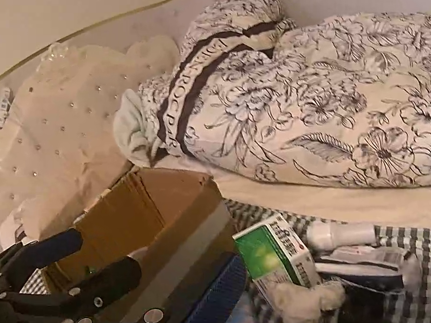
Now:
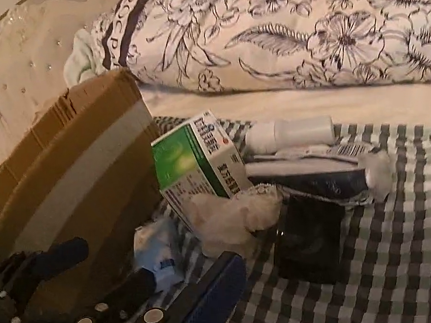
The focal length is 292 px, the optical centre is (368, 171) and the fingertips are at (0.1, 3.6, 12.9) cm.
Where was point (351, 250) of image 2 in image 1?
out of view
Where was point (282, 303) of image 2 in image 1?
out of view
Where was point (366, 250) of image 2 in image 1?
out of view
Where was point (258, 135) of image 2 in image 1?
[318, 235]
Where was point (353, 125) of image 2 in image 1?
[389, 228]
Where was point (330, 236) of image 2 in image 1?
[374, 313]
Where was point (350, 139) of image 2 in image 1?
[387, 240]
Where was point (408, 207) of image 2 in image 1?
[429, 293]
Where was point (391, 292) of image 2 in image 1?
out of view
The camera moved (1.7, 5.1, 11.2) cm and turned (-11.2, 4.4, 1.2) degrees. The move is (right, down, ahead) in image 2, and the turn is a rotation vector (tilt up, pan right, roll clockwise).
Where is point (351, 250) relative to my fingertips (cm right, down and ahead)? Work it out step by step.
Match in image 1: out of view, so can't triangulate
Depth by eye ≈ 23.1 cm
Right of the camera ≈ -1.4 cm
Down from the camera ≈ 6.5 cm
Offset = (right, down, depth) − fingertips = (-1.4, 6.5, 23.1) − (0.1, 3.6, 12.9) = (-1.5, 2.9, 10.2) cm
Between the fingers? no
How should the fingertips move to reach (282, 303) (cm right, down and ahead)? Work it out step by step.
Match in image 1: out of view, so can't triangulate
Depth by eye ≈ 20.1 cm
Right of the camera ≈ -6.6 cm
Down from the camera ≈ 10.2 cm
Offset = (right, down, depth) − fingertips = (-6.6, 10.2, 20.1) − (0.1, 3.6, 12.9) = (-6.7, 6.6, 7.2) cm
Between the fingers? no
